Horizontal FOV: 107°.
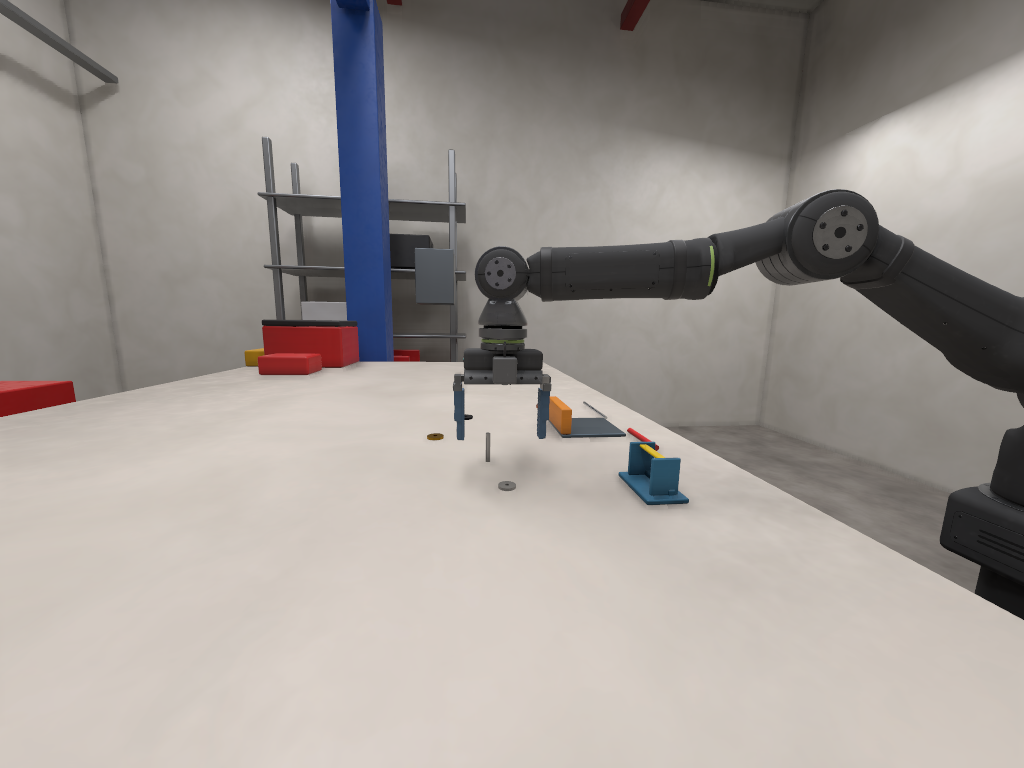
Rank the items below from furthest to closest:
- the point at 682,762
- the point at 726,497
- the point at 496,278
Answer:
the point at 726,497
the point at 496,278
the point at 682,762

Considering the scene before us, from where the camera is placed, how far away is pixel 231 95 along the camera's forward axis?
3.175m

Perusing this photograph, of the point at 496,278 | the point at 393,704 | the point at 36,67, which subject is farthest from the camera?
the point at 36,67

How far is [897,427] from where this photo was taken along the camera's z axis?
287.4 cm

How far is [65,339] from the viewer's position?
295.5 centimetres

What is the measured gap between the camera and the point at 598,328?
3.855 metres

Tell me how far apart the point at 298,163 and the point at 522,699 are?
4.162 meters

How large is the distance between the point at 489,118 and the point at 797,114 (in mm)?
3019

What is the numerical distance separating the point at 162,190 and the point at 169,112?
0.620 meters

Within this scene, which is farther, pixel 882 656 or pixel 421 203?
pixel 421 203

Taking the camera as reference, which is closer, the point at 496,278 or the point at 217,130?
the point at 496,278

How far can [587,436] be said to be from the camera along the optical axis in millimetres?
799

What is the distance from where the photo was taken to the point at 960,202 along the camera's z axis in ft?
8.214

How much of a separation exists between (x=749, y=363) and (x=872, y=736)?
455.7cm

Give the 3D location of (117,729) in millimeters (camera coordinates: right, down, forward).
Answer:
(-229, 201, 222)

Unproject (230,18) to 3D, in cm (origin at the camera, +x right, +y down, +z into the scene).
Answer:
(-227.7, -295.6, 308.9)

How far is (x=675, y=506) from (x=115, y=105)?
4.930 metres

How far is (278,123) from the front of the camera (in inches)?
127.79

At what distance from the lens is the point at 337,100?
2.072 metres

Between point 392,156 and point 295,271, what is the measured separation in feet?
4.467

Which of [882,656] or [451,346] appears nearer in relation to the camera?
[882,656]

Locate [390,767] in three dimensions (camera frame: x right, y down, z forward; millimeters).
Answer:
(-65, 206, 205)

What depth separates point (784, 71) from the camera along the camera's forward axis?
12.008 feet
